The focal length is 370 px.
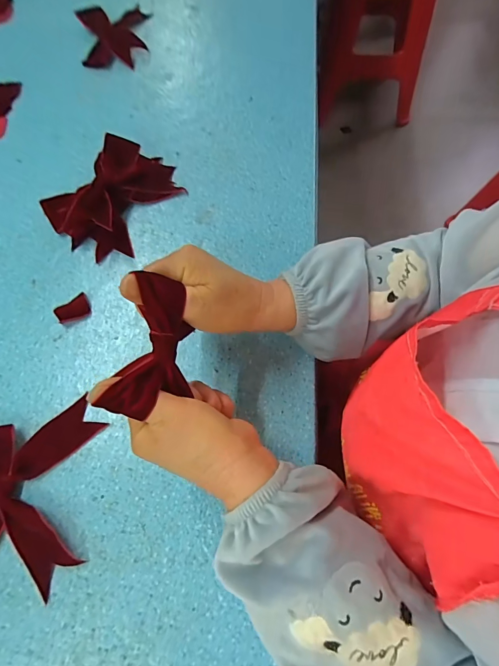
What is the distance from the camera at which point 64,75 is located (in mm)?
508

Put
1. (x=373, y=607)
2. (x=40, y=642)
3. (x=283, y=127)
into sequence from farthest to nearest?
(x=283, y=127) > (x=40, y=642) > (x=373, y=607)

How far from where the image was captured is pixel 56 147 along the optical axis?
46.5cm

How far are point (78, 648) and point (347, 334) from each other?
1.051 feet

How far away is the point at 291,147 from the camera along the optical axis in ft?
1.451

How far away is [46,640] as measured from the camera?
0.281 metres

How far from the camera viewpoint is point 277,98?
0.476 metres

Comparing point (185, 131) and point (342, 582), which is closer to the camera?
point (342, 582)

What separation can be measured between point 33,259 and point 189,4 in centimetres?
46.2

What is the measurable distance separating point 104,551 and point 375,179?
5.124 feet

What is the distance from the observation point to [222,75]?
489 mm

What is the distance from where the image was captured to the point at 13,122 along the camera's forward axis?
0.483 meters

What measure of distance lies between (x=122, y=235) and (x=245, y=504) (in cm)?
30.8

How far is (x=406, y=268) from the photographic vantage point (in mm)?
315

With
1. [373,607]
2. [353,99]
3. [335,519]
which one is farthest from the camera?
[353,99]

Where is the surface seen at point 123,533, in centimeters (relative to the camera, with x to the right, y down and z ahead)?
(-10.5, 16.7, 30.5)

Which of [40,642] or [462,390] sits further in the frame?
[40,642]

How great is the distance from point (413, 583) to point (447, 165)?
1593 millimetres

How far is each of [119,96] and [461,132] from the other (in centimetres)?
137.6

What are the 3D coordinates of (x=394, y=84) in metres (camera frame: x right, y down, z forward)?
(0.508, -0.865, 1.276)

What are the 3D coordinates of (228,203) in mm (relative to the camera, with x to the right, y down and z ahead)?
(-24, -148, 420)

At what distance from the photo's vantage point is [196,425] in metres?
0.236
